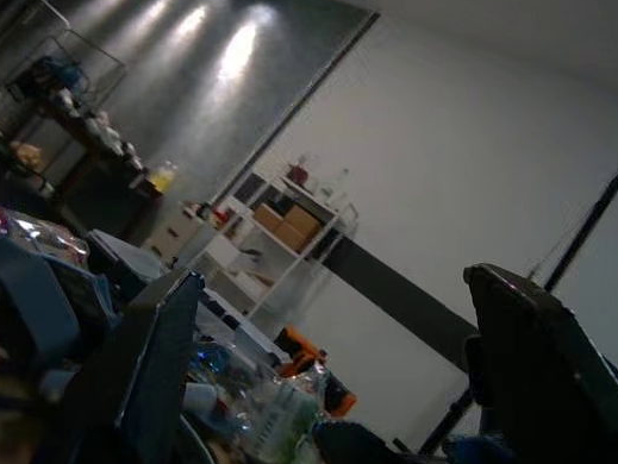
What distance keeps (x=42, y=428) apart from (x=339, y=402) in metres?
0.47

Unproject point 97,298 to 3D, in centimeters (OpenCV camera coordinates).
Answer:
(-14.1, 4.4, 31.8)

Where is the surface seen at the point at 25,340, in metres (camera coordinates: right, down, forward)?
(-0.161, 0.062, 0.270)

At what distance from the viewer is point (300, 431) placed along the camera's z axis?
428 millimetres

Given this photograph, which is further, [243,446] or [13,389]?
[243,446]

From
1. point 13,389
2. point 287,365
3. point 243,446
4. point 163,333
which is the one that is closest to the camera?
point 163,333

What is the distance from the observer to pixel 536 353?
0.08m

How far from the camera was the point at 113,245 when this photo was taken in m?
0.60

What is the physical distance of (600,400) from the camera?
6.8 centimetres

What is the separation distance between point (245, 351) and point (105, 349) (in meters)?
0.63

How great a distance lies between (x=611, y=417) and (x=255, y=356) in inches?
25.12

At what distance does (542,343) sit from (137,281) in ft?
1.77

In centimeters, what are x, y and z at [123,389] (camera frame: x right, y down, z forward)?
(-2.6, 2.2, 6.8)

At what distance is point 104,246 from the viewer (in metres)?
0.58

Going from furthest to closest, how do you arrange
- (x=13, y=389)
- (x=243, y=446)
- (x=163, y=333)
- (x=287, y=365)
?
(x=287, y=365), (x=243, y=446), (x=13, y=389), (x=163, y=333)

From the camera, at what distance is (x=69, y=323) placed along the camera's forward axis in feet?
0.94

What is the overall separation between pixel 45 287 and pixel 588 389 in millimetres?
291

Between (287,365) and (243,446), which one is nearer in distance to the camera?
(243,446)

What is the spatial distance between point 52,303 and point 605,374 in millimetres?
286

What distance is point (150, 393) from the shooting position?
7.2cm

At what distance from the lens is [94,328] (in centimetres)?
30.6

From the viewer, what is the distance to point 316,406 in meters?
0.45
